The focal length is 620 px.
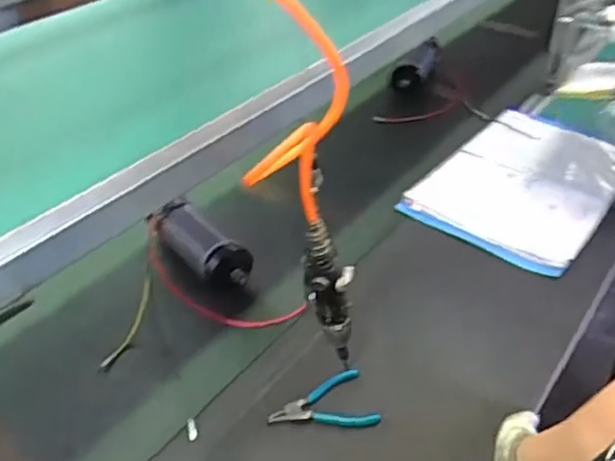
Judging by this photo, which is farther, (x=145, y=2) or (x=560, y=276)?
(x=560, y=276)

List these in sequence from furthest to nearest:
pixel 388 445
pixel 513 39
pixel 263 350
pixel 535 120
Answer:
pixel 513 39 > pixel 535 120 > pixel 263 350 > pixel 388 445

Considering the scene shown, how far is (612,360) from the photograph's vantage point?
1011 millimetres

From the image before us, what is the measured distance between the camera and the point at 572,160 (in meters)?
1.151

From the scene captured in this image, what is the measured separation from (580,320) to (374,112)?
597 mm

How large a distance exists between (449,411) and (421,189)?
42.3 centimetres

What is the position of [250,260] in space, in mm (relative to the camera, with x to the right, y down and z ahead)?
(-87, 45, 950)

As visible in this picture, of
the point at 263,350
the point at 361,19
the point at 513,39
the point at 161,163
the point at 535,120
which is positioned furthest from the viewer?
the point at 513,39

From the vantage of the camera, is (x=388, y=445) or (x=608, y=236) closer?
(x=388, y=445)

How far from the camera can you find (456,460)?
0.749m

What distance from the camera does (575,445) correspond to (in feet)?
1.859

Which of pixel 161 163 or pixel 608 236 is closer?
pixel 161 163

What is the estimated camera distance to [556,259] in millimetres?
967

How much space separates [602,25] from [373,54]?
0.494 metres

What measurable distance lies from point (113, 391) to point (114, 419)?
0.039 metres

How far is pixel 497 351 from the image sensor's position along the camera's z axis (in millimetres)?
919

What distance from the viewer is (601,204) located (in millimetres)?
1083

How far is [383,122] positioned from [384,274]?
458 millimetres

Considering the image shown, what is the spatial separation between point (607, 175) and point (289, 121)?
2.390 feet

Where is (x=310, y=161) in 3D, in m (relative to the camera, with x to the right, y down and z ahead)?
(0.003, -0.072, 0.634)

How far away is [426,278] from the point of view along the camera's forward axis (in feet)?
3.191

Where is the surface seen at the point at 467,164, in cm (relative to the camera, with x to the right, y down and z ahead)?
(30.0, -12.4, 115.1)

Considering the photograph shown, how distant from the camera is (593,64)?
3.498 ft
